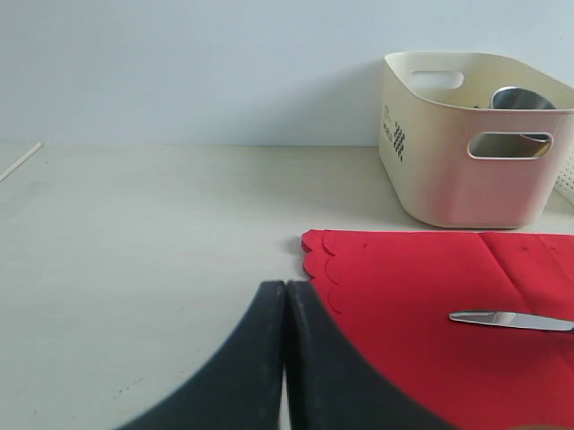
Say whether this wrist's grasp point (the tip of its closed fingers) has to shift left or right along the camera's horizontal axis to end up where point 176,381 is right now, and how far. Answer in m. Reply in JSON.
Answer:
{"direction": "left", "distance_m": 0.079}

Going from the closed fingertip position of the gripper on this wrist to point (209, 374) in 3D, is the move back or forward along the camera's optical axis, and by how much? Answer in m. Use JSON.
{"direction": "back", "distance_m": 0.047}

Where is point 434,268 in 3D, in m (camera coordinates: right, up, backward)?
(0.139, -0.068, -0.412)

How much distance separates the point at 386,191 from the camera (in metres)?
0.544

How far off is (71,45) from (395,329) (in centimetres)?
52.8

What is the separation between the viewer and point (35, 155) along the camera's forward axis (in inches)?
25.12

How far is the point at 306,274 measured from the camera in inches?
16.21

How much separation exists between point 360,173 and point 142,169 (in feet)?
0.965

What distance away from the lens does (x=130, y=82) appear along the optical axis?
1.999ft

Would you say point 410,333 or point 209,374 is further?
point 410,333

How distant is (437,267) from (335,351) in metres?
0.359

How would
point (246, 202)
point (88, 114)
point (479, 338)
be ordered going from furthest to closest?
point (88, 114), point (246, 202), point (479, 338)

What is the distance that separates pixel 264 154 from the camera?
643 mm

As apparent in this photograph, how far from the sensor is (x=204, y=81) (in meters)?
0.607

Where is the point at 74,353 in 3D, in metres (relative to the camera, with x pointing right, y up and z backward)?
(-0.160, -0.120, -0.339)

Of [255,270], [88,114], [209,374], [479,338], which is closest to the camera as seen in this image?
[209,374]

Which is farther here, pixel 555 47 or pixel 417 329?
pixel 555 47

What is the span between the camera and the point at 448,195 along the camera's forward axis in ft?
1.473

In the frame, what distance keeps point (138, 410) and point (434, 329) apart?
224mm

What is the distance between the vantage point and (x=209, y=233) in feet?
1.547

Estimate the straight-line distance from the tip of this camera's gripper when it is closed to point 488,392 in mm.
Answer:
248

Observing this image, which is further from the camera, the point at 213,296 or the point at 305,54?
the point at 305,54

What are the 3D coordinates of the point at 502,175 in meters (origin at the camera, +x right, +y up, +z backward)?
(0.211, 0.019, -0.432)

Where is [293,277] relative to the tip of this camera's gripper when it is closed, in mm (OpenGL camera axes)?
(6, -44, -288)

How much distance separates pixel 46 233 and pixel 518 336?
1.502 feet

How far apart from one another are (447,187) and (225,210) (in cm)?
24.2

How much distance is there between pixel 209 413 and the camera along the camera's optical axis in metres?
0.061
